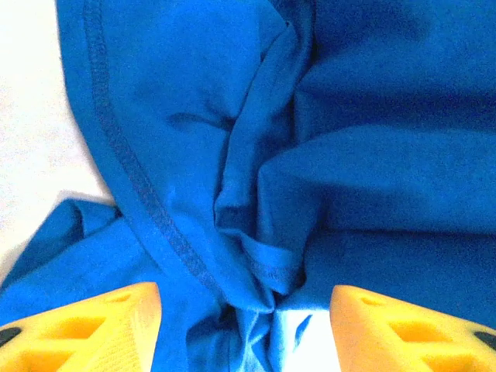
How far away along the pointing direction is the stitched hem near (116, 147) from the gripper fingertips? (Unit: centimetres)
5.9
